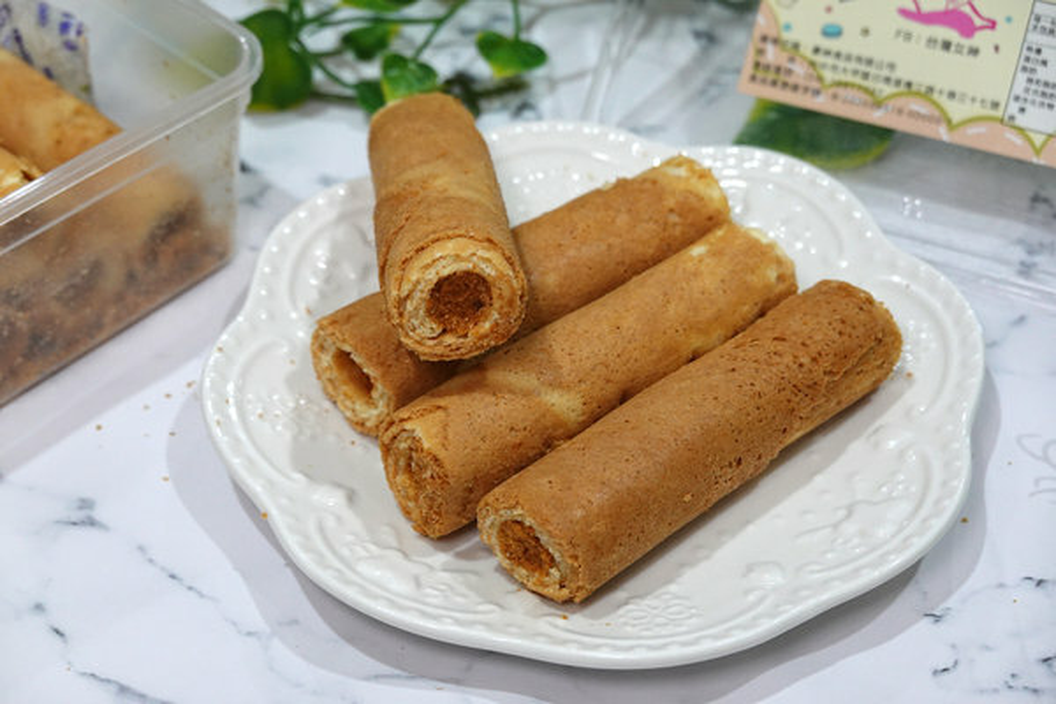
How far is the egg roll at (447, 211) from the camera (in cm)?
56.4
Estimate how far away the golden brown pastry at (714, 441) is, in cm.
55.5
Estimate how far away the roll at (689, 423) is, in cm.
55.5
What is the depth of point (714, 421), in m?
0.539
